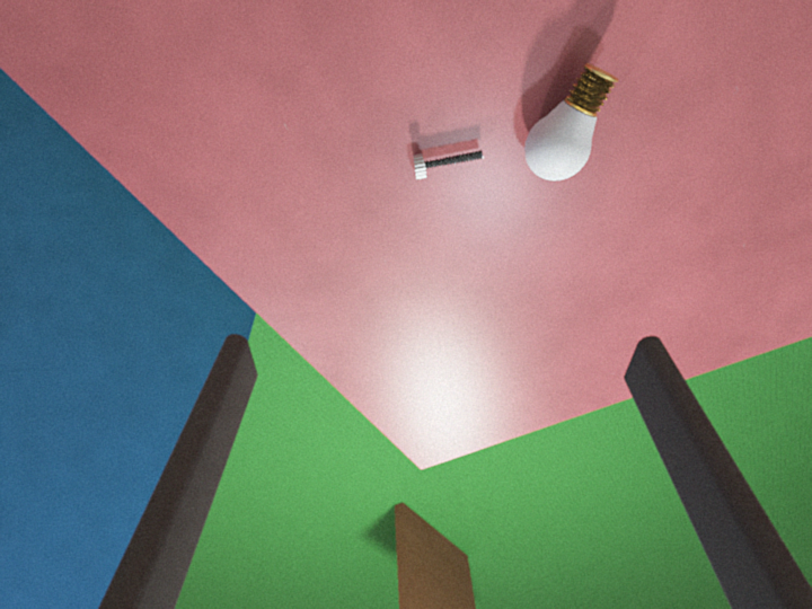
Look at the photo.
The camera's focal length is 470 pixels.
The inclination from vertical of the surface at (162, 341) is 0°.
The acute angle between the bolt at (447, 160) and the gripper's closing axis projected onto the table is 9°.
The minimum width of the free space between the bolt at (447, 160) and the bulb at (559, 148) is 2.0 cm.
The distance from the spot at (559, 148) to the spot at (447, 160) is 5.4 cm.
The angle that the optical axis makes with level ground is 49°.
